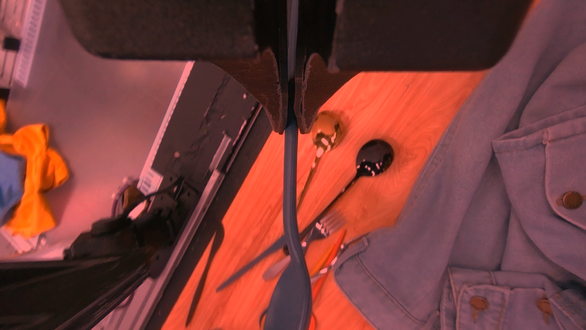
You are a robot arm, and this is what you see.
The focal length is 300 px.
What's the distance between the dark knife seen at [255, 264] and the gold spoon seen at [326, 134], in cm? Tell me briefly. Roughly 22.6 centimeters in a straight line.
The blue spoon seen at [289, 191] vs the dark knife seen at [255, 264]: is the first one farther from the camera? no
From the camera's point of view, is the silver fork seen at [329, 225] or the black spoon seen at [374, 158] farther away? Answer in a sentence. I think the silver fork.
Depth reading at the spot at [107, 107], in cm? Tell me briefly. Maybe 51.4 centimeters.
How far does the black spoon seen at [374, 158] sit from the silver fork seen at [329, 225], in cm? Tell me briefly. About 11.2 centimeters apart.
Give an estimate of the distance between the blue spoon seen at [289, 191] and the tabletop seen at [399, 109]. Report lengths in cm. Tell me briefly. About 25.9 centimeters apart.
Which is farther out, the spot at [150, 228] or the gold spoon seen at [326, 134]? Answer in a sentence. My answer is the spot at [150, 228].
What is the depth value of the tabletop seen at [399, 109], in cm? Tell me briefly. 34.3 centimeters.
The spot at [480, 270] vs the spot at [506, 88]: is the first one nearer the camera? no
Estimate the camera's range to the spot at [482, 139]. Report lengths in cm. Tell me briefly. Roughly 28.5 centimeters.
